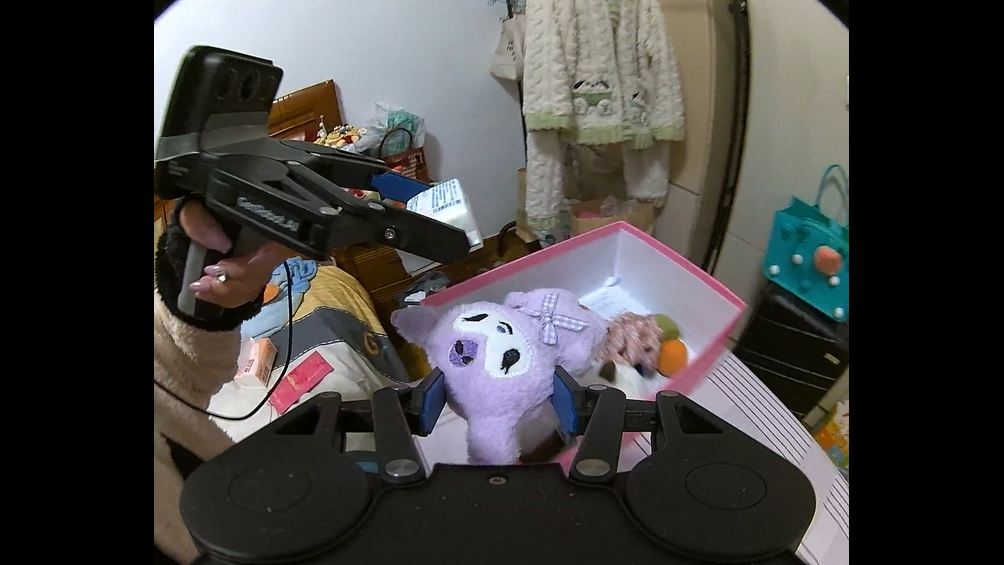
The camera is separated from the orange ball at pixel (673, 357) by 0.317 m.
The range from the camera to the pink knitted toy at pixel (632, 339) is 0.285 m.
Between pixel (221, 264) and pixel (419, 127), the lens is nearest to pixel (221, 264).
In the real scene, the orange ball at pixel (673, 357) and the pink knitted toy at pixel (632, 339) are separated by 0.079 m, point to point.
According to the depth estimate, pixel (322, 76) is 0.860 m from the camera.
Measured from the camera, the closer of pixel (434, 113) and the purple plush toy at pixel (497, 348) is the purple plush toy at pixel (497, 348).
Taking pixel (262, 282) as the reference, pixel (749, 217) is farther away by 0.554 m.
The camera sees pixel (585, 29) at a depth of 0.599 m.
